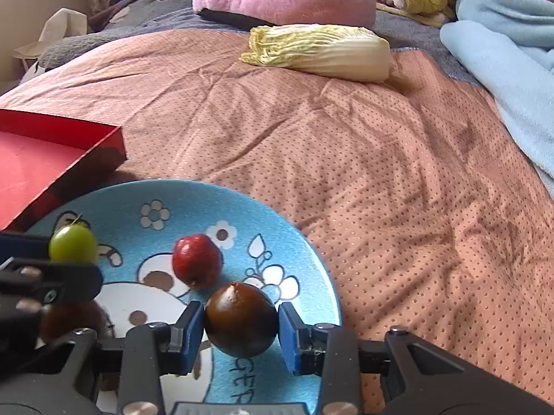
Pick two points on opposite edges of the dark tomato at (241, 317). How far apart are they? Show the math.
Physical span ≈ 3.3 cm
Edges: (241, 282), (241, 358)
Apparent span = 358 − 282 = 76 px
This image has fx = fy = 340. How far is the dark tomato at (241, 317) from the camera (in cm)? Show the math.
Distance = focal length × physical span / apparent span = 340 × 3.3 / 76 = 14.8 cm
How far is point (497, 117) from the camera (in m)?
0.38
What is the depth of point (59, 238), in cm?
14.8
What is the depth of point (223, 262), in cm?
20.7
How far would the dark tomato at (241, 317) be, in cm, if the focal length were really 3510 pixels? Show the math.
Distance = focal length × physical span / apparent span = 3510 × 3.3 / 76 = 152.4 cm
